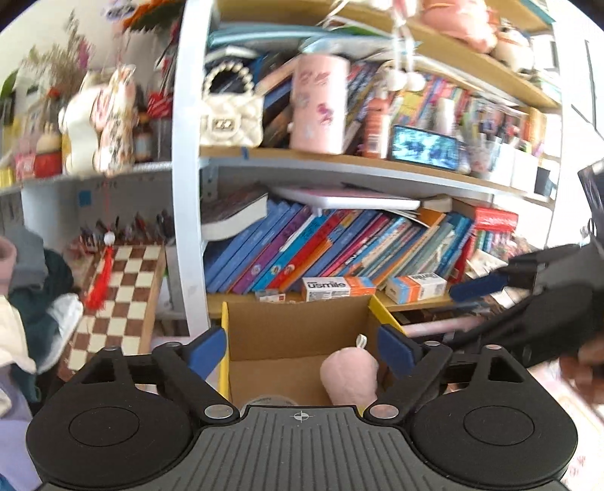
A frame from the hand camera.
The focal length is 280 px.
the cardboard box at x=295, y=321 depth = 0.429 m.
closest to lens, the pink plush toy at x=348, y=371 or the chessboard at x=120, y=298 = The pink plush toy.
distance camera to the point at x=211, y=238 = 0.472 m.
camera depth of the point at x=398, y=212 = 0.565 m.
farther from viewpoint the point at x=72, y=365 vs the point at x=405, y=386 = The point at x=72, y=365.
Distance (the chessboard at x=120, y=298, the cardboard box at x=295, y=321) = 0.289 m.
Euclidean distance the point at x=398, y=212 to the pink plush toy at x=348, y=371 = 0.364 m.
